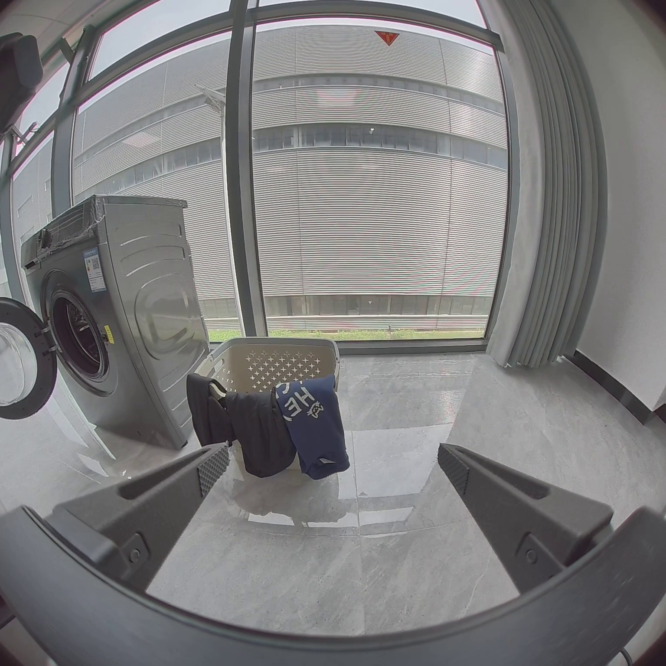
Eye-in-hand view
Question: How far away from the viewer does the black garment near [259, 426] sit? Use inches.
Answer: The camera is 19.2 inches from the black garment near [259, 426].

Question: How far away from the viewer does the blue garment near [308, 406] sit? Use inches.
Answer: The camera is 18.3 inches from the blue garment near [308, 406].

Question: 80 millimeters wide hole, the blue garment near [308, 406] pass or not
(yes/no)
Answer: no

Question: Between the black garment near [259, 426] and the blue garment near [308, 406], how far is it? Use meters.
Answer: Estimated: 0.136 meters.

